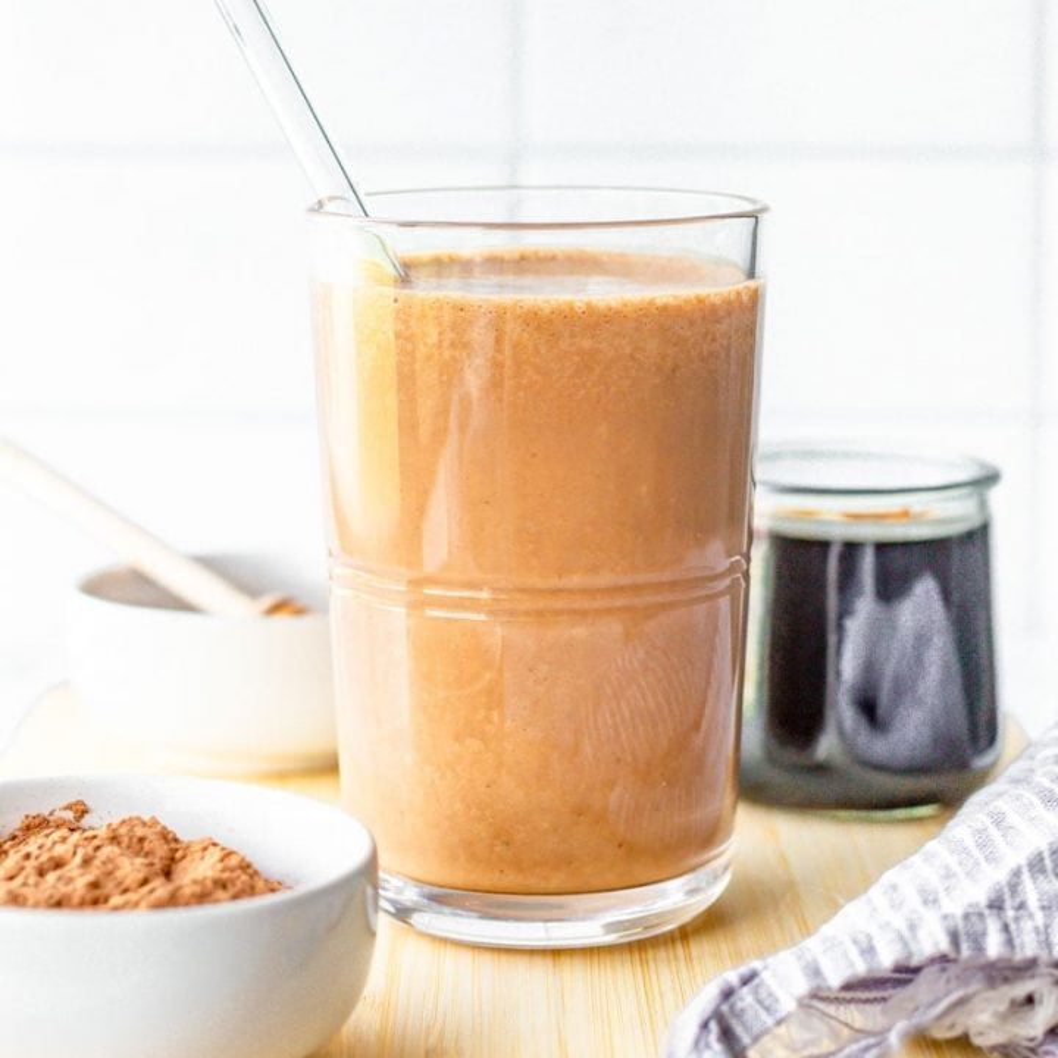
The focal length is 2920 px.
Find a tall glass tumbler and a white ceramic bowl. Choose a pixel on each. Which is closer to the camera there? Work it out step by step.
Tall glass tumbler: at (540, 547), depth ≈ 54.7 cm
White ceramic bowl: at (207, 670), depth ≈ 65.5 cm
Depths: 54.7 < 65.5
Closer: tall glass tumbler
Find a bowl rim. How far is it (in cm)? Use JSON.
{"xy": [187, 614], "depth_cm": 65.4}
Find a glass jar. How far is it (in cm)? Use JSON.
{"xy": [870, 632], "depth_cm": 63.1}
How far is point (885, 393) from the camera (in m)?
0.764
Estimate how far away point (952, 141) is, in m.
0.747
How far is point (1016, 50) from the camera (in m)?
0.741
